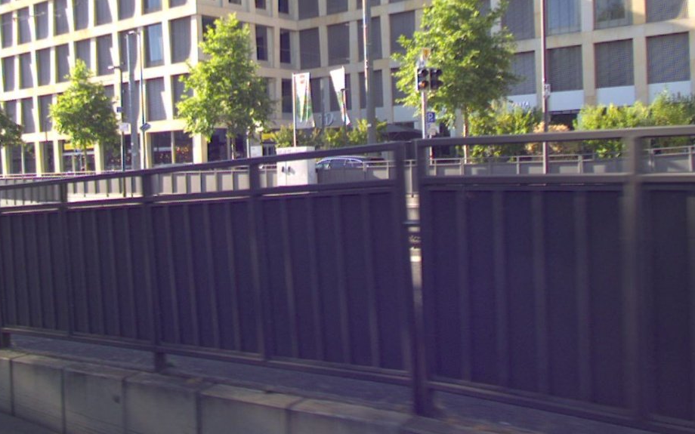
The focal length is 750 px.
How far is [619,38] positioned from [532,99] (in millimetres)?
5911

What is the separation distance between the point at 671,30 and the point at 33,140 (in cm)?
4697

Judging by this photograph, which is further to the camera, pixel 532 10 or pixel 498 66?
pixel 532 10

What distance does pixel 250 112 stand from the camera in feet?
125

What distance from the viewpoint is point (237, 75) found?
39356 millimetres

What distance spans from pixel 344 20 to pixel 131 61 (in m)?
17.5

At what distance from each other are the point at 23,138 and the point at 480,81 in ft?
147

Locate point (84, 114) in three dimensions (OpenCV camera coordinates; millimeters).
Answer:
(-16327, -6167, 45045)

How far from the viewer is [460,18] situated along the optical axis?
99.5 ft

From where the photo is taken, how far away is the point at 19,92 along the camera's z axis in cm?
6113

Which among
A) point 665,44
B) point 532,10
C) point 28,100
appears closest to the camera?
point 665,44

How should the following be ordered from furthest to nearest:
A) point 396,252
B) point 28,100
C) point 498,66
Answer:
point 28,100 → point 498,66 → point 396,252

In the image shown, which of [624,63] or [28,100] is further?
[28,100]

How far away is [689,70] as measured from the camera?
42.8 metres

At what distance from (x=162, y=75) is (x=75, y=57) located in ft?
34.9

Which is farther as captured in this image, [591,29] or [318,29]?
[318,29]

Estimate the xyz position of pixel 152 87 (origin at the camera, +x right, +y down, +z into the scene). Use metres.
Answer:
(-13.78, -8.88, 51.60)

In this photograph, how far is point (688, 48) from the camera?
4268cm

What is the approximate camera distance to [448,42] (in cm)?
2938

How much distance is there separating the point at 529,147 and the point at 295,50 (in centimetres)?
2603

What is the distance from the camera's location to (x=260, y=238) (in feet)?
46.3

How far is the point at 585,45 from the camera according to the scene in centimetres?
4555

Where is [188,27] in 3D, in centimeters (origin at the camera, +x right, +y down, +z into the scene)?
(-1073, -1239, 4926)
